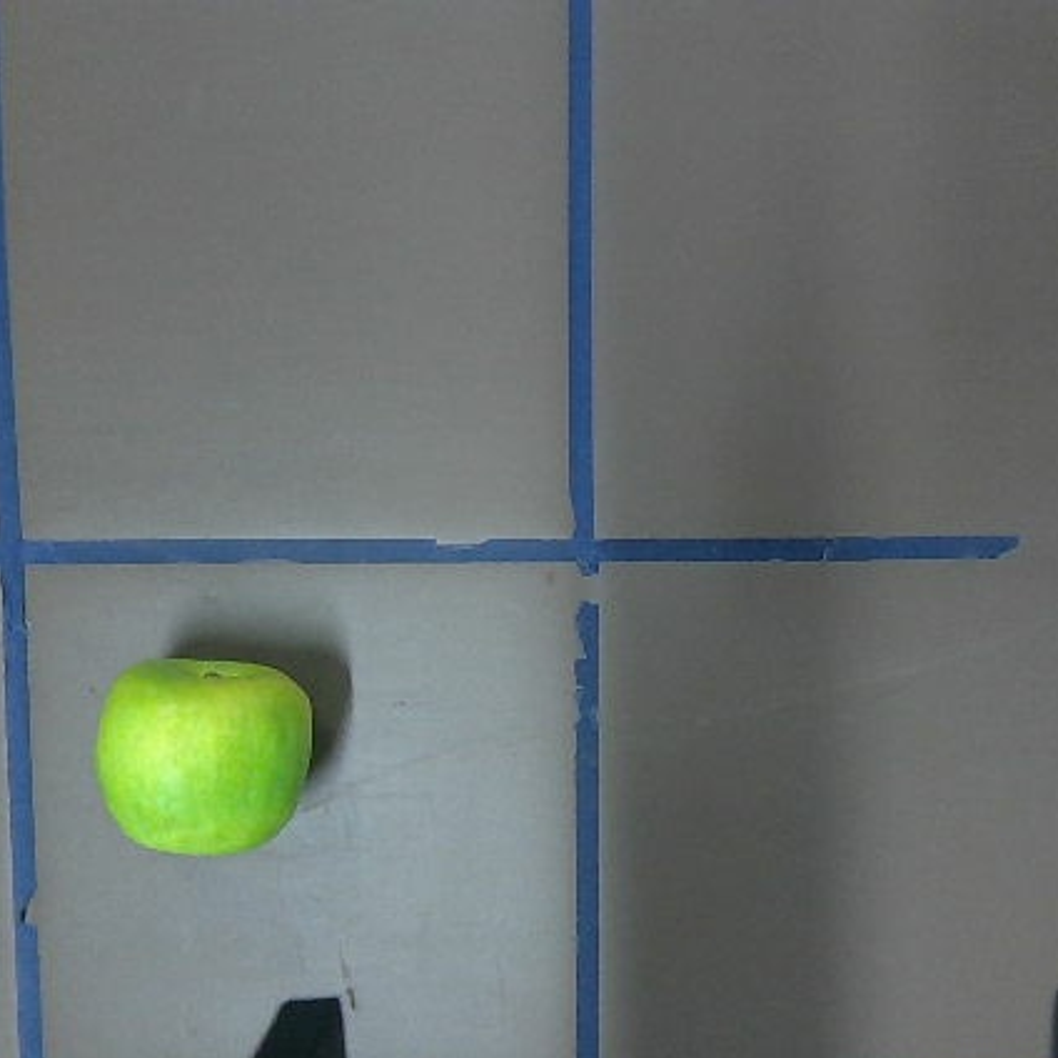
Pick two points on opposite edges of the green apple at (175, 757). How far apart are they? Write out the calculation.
Actual size ≈ 7.5 cm
Opposite edges: (98, 757), (308, 757)
Size in the image = 308 - 98 = 210 px
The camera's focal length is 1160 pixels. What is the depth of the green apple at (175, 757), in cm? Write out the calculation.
Distance = focal length · actual size / size in the image = 1160 · 7.5 / 210 = 41.4 cm
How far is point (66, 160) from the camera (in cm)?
46.9
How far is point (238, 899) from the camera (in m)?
0.50
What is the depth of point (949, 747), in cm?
50.1
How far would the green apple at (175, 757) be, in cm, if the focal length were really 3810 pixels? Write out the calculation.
Distance = focal length · actual size / size in the image = 3810 · 7.5 / 210 = 136.1 cm
